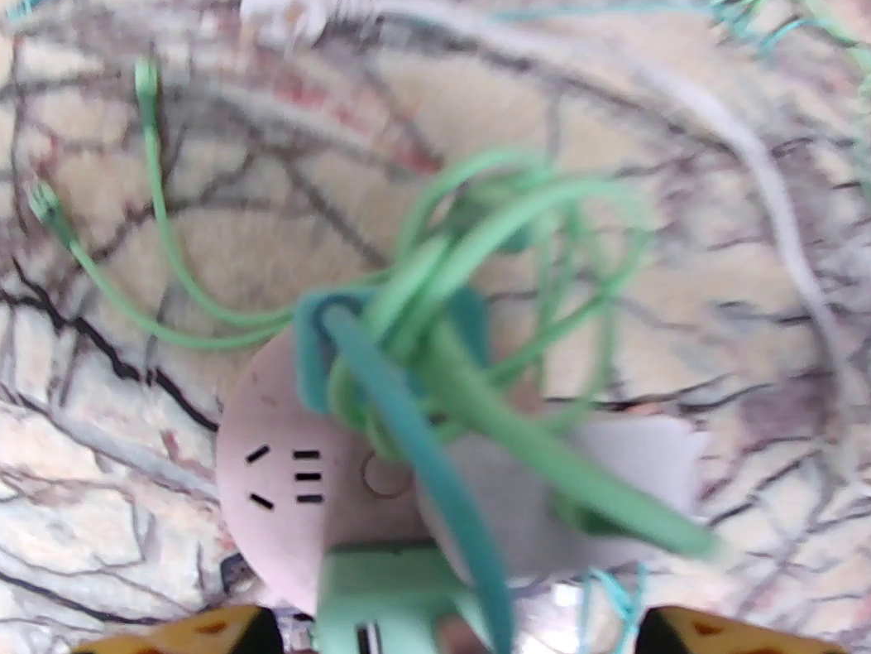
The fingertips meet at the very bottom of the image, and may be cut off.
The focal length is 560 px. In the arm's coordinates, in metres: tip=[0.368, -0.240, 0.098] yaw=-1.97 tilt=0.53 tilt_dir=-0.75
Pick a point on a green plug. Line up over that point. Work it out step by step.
Green plug: at (376, 632)
Spot straight below the gripper: (411, 572)
Gap right in the picture: about -0.008 m
Gap up in the picture: about -0.011 m
Picture right, in the arm's axes = (cos(yaw), sin(yaw)) = (cos(-1.97), sin(-1.97)) = (-0.389, -0.921)
Picture up, in the arm's axes = (-sin(yaw), cos(yaw)) = (0.921, -0.389)
Move = gap right * picture right + gap up * picture up = -0.008 * (-0.389, -0.921) + (-0.011) * (0.921, -0.389) = (-0.007, 0.012) m
Goal = tip + move = (0.368, -0.240) + (-0.007, 0.012) = (0.361, -0.228) m
Distance to move = sqrt((-0.007)^2 + 0.012^2) = 0.014 m
Lined up to begin with (within 0.02 m)? 0.014 < 0.02, so yes
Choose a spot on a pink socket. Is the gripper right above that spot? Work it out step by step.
Pink socket: at (269, 471)
Spot straight below the gripper: (411, 572)
Gap right in the picture: about -0.034 m
Gap up in the picture: about 0.017 m
Picture right, in the arm's axes = (cos(yaw), sin(yaw)) = (cos(-1.97), sin(-1.97)) = (-0.389, -0.921)
Picture up, in the arm's axes = (-sin(yaw), cos(yaw)) = (0.921, -0.389)
Move = gap right * picture right + gap up * picture up = -0.034 * (-0.389, -0.921) + 0.017 * (0.921, -0.389) = (0.029, 0.025) m
Goal = tip + move = (0.368, -0.240) + (0.029, 0.025) = (0.397, -0.215) m
Distance to move = sqrt(0.029^2 + 0.025^2) = 0.038 m
Lined up (within 0.02 m)? 0.038 >= 0.02, so no
